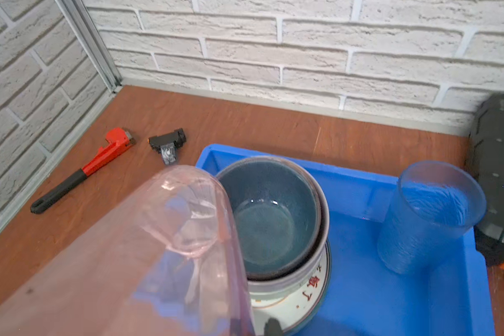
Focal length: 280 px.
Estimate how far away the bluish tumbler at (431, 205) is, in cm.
34.8
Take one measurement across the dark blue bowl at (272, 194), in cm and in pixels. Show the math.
Physical span ≈ 13.9 cm
Opposite edges: (258, 156), (292, 270)
Span in the image = √((292 − 258)² + (270 − 156)²) = 119 px
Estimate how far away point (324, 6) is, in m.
0.47
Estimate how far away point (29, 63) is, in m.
0.59
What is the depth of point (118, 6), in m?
0.61
